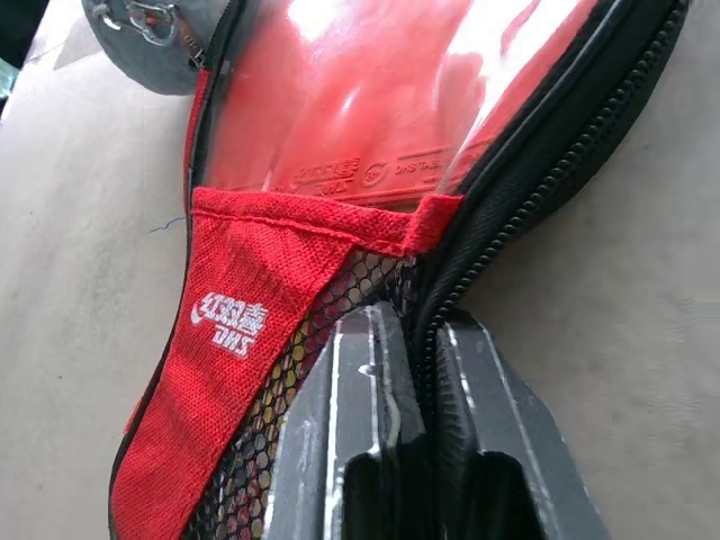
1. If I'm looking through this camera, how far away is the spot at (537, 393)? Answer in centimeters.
9.4 centimeters
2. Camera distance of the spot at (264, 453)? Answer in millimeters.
104 millimeters
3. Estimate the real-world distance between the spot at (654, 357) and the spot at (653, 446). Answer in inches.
0.6 inches
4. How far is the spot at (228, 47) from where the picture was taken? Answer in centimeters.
17.4 centimeters
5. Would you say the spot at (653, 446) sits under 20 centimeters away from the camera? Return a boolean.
true
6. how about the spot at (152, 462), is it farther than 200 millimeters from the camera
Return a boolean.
false
